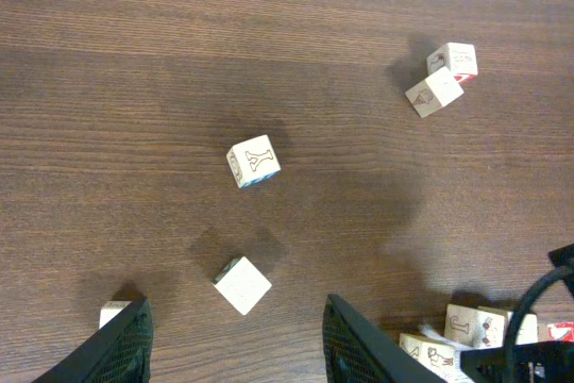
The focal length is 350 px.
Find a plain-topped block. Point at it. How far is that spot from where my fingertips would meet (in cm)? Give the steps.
Where the fingertips would meet: at (236, 314), depth: about 9.5 cm
Plain-topped block: at (432, 95), depth: about 31.2 cm
Forward = object depth - fingertip depth = 31.2 - 9.5 = 21.7 cm
Right of the fingertips: about 17.6 cm
Down from the fingertips: about -12.2 cm
Total distance = sqrt(forward^2 + right^2 + down^2) = sqrt(21.7^2 + 17.6^2 + (-12.2)^2) = 30.5 cm
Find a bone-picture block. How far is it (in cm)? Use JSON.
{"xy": [474, 326], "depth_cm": 27.8}
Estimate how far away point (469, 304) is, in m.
0.315
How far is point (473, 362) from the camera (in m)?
0.255
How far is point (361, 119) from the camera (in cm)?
32.6
